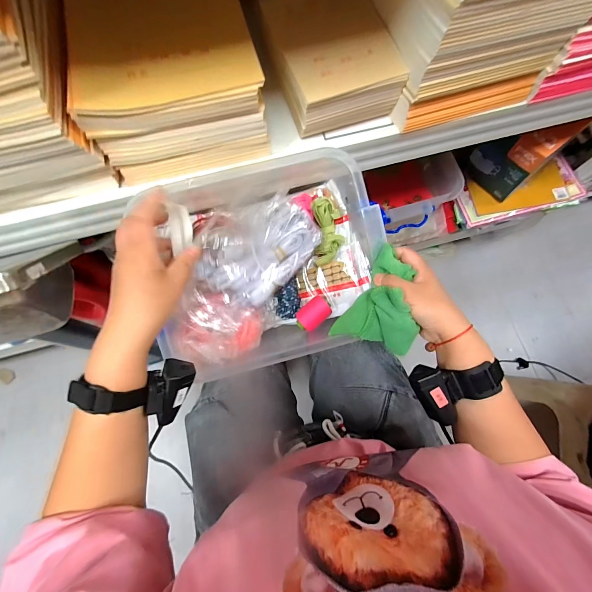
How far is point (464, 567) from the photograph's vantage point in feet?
0.605

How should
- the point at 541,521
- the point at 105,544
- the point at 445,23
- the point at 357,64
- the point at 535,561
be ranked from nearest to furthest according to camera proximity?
the point at 535,561
the point at 541,521
the point at 105,544
the point at 445,23
the point at 357,64

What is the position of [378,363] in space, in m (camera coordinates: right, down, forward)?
(0.135, 0.111, 0.496)

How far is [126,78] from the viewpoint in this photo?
0.311 meters

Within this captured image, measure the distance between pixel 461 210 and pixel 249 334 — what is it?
0.606 meters

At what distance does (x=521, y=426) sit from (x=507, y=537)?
0.184 meters

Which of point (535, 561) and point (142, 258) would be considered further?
point (142, 258)

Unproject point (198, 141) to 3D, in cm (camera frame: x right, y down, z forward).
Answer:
(-11.6, -18.3, 35.9)

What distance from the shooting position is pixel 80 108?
11.77 inches

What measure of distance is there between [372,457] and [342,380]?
0.189 meters

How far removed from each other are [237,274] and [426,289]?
0.767 ft

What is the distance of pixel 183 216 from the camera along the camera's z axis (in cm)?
36.1

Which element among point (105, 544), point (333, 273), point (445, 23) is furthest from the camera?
point (333, 273)

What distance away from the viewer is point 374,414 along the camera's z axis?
0.455 meters

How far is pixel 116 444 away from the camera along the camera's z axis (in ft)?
1.040

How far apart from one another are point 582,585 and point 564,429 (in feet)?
2.054

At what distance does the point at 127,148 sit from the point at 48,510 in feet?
1.230

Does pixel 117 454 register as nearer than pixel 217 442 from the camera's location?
Yes

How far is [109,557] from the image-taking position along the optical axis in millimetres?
225

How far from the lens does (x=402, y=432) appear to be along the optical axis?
44.4cm

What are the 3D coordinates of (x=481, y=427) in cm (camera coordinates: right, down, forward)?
(21.1, 15.0, 34.4)

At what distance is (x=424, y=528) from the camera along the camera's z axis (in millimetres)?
210
